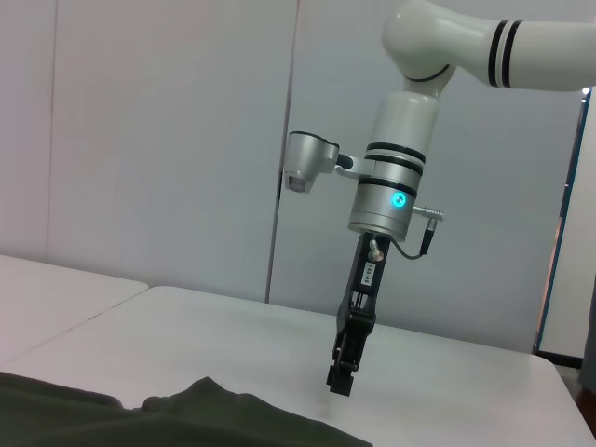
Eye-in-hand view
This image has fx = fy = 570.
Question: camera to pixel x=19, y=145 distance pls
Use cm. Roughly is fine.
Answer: 90

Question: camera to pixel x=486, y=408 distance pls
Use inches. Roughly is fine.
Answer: 23

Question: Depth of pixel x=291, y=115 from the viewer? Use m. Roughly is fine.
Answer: 0.80

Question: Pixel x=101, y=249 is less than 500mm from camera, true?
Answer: no

